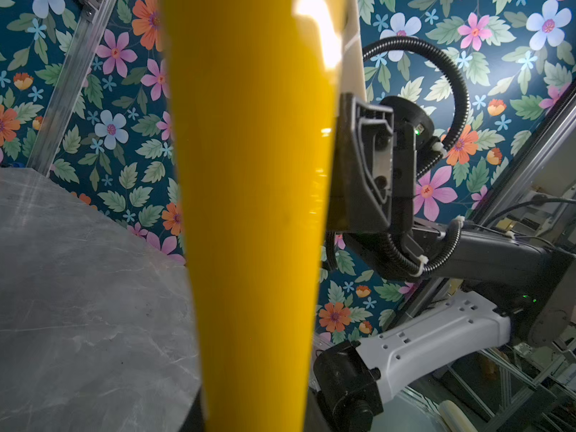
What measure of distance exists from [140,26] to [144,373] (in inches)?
26.40

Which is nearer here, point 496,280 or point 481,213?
point 496,280

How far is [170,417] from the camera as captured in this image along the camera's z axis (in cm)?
27.3

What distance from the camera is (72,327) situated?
10.95 inches

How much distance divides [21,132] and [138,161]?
24.9cm

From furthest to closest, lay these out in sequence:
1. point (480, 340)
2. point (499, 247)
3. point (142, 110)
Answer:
point (142, 110) > point (480, 340) > point (499, 247)

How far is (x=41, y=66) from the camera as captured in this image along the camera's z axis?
0.453 m

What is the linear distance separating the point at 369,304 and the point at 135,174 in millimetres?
701

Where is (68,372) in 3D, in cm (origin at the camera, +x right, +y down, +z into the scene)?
(-24.8, 16.5, 23.9)

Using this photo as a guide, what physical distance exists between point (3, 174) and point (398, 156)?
704 millimetres

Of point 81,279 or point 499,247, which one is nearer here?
point 499,247

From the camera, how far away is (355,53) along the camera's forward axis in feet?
0.530

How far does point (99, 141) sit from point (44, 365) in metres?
0.517

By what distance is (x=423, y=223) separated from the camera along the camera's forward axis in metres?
0.290

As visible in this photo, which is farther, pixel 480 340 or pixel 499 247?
pixel 480 340

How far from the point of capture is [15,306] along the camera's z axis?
0.253m

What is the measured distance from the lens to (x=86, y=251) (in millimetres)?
400

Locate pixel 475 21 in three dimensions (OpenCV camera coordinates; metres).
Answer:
(0.397, -0.392, 0.586)

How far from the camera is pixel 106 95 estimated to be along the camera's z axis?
543 millimetres

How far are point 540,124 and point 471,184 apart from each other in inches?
7.09

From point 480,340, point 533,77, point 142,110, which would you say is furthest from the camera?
point 533,77

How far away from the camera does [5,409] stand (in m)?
0.185

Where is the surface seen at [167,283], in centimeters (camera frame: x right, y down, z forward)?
(-25.1, 13.2, 47.0)
